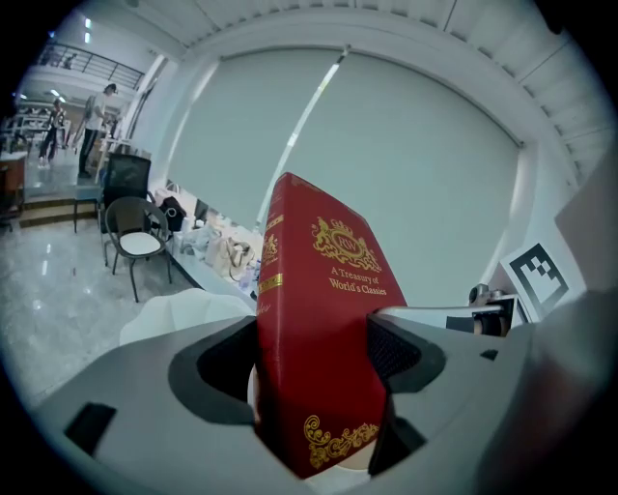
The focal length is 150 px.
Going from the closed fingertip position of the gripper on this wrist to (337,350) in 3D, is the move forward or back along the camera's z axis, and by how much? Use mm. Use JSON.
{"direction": "back", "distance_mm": 38}

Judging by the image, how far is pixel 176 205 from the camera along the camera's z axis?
42.18 inches

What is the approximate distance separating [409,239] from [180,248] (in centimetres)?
177.6

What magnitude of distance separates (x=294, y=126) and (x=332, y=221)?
3.683 feet

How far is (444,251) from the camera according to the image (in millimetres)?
761

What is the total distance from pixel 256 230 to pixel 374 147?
3.311 feet

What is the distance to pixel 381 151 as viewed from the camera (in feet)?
2.530

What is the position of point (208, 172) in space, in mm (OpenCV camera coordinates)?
(-963, -676, 1128)

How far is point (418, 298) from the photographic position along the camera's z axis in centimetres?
84.6

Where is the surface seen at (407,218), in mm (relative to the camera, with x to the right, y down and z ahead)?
(603, -163, 800)

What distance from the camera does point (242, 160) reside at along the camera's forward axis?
1019 mm

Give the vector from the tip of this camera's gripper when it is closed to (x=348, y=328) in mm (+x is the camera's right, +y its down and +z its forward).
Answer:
(16, 0, -26)

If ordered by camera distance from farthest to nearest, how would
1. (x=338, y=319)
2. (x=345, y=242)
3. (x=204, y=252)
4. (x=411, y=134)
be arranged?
(x=204, y=252), (x=411, y=134), (x=345, y=242), (x=338, y=319)

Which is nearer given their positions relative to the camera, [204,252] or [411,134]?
[411,134]

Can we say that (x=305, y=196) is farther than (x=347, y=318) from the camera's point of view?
Yes

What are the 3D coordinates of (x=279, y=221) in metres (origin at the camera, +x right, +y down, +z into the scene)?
(-0.022, -0.016, 0.103)

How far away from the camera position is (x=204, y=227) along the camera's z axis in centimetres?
102.5

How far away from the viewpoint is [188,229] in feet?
3.715

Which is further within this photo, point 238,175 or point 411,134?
point 238,175

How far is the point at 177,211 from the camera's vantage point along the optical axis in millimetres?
1065

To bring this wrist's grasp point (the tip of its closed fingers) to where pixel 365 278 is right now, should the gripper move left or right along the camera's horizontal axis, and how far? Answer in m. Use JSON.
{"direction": "right", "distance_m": 0.038}

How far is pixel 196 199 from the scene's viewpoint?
1.244 meters

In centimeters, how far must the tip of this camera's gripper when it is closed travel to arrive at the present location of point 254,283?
103.7

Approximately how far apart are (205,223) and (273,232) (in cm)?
163.2

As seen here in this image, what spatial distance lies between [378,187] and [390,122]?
46.7cm

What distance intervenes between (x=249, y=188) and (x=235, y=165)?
261 mm

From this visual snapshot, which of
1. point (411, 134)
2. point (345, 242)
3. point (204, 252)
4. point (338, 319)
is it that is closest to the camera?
point (338, 319)
